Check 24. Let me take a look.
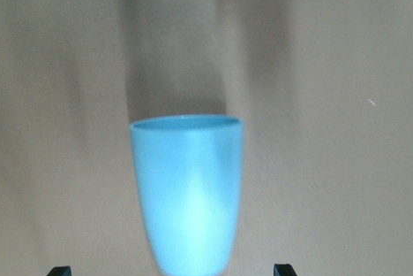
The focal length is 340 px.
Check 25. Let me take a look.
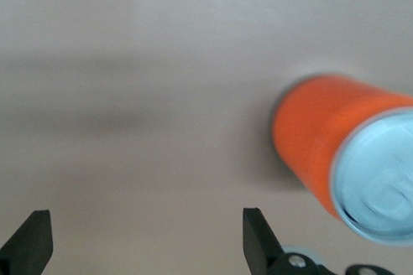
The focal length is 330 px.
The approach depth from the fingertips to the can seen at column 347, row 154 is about 7.9 inches.
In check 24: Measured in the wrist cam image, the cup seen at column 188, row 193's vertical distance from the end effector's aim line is 0.9 inches up.
